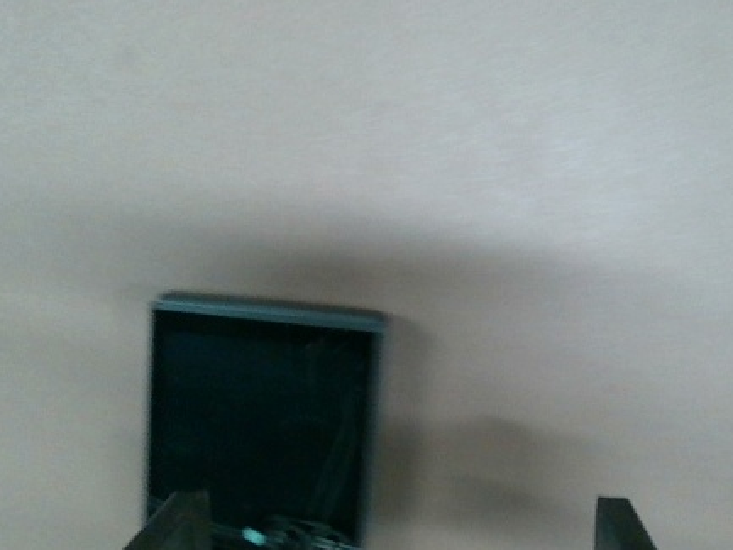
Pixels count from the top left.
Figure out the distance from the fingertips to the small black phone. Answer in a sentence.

The small black phone is 2.5 inches away.

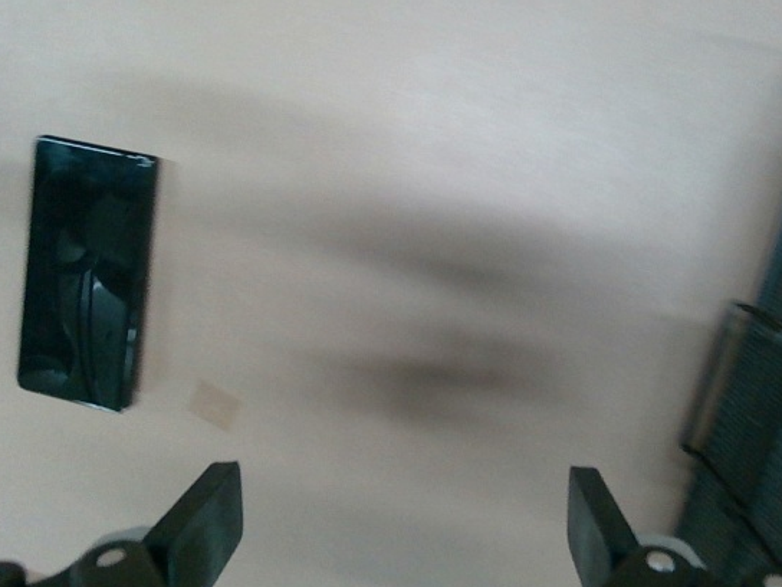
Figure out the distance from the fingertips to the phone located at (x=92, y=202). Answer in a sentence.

The phone is 10.8 inches away.

